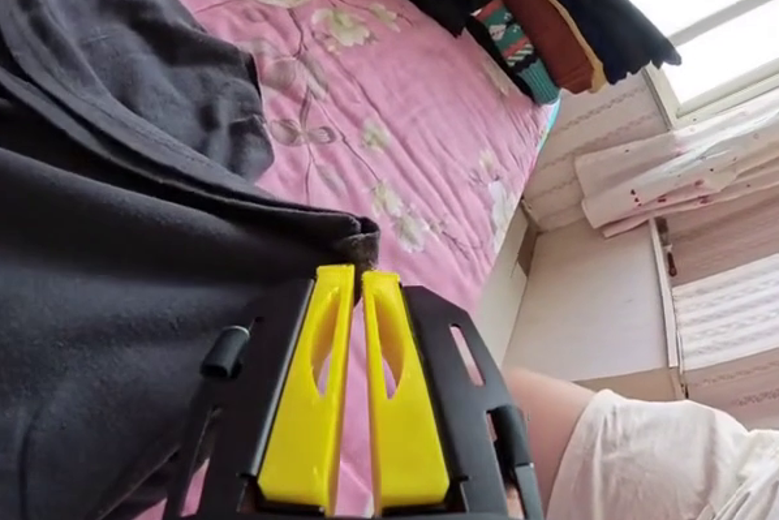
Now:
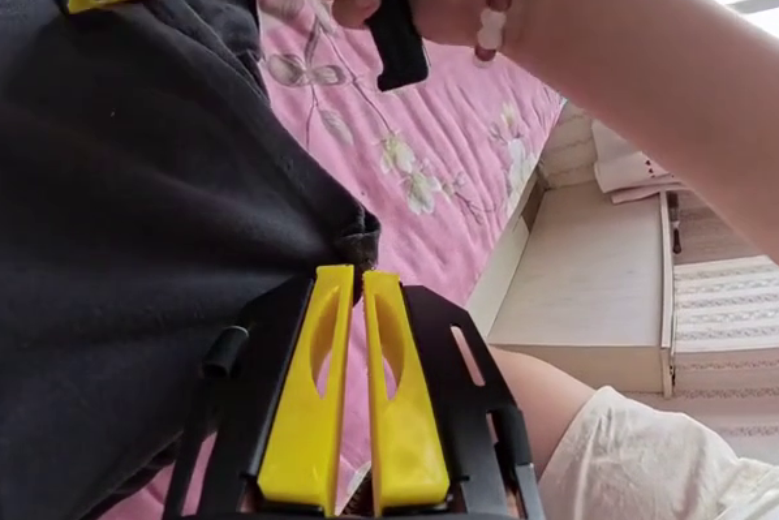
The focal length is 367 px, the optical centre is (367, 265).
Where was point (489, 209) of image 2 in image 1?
[476, 246]
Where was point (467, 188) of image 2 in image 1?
[452, 227]
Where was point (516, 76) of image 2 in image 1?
[489, 122]
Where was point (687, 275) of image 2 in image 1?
[685, 294]
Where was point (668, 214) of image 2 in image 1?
[660, 239]
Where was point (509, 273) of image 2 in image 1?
[511, 317]
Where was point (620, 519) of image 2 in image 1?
[642, 511]
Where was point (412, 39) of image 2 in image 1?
moved
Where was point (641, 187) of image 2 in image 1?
[630, 217]
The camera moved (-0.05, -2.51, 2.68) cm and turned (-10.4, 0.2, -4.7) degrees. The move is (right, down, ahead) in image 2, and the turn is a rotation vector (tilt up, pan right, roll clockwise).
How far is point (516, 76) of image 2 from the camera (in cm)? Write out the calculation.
Same point in image 1: (489, 122)
Lens distortion: too large to triangulate
Estimated depth ≈ 43.3 cm
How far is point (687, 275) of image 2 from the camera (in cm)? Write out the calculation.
Same point in image 1: (685, 294)
Lens distortion: too large to triangulate
Estimated depth ≈ 99.0 cm
